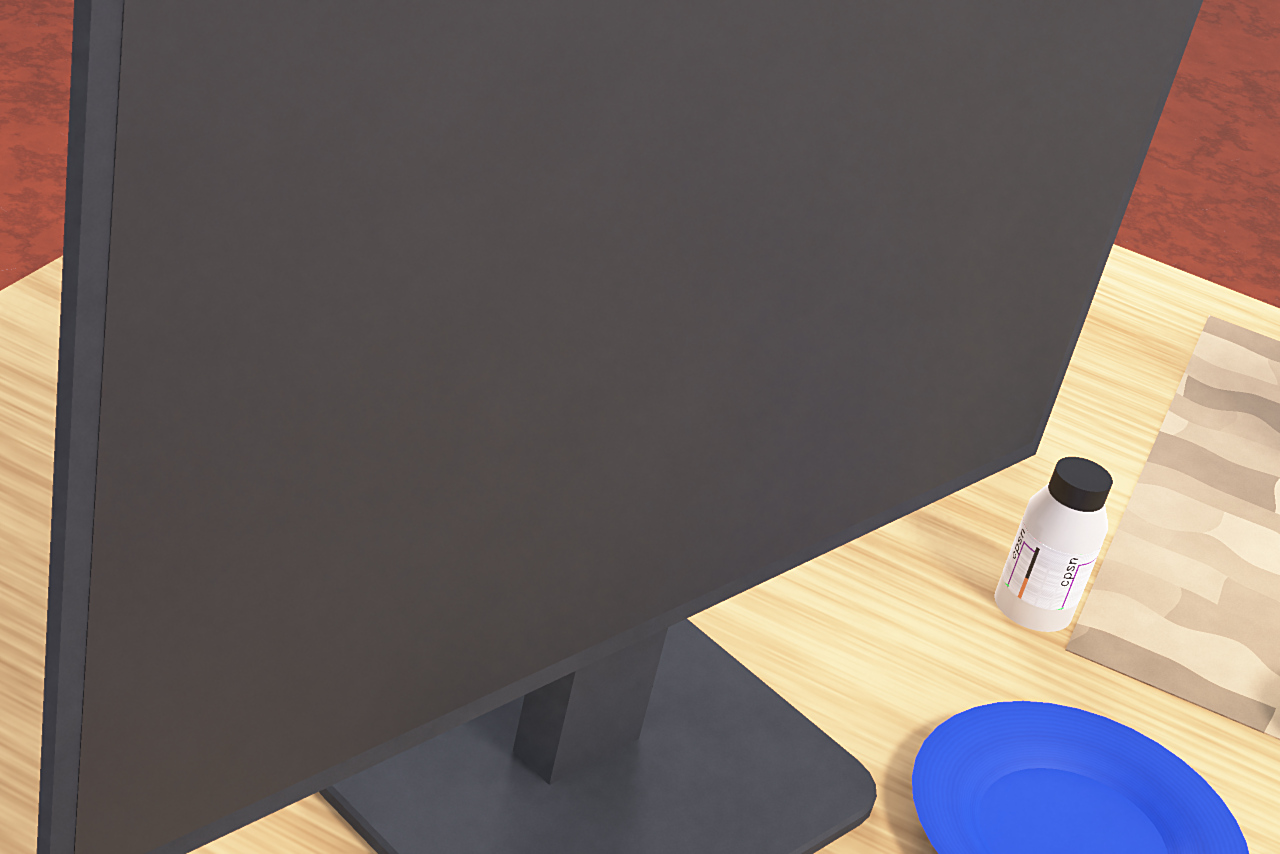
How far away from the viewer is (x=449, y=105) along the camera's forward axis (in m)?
0.619

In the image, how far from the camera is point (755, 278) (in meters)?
0.786

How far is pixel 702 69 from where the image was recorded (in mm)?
695

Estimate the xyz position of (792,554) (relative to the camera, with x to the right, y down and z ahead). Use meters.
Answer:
(0.068, 0.057, 0.930)

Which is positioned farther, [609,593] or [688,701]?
[688,701]

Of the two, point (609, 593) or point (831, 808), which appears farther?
point (831, 808)

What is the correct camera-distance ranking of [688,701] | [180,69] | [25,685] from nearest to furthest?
[180,69] → [25,685] → [688,701]

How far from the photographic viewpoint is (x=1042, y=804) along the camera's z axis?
968 mm

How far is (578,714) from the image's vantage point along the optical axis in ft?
2.926

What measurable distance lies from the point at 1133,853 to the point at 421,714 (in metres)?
0.362

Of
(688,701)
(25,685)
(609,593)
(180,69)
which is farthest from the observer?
(688,701)

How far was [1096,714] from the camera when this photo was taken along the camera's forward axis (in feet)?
3.325

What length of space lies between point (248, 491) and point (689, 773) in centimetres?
34.4

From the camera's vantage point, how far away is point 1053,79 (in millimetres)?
863

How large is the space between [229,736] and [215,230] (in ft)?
0.683

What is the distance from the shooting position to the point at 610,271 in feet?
2.361

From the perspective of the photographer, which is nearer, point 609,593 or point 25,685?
point 609,593

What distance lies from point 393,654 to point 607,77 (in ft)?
0.749

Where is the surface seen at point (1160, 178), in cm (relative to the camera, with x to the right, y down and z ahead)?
(81.2, -38.8, 323.1)

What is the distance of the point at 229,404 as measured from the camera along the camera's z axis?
2.041 ft

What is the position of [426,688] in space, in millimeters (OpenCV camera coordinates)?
(-80, 98, 780)

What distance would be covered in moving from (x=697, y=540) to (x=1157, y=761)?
28.5 cm

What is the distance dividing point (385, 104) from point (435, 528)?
0.598ft
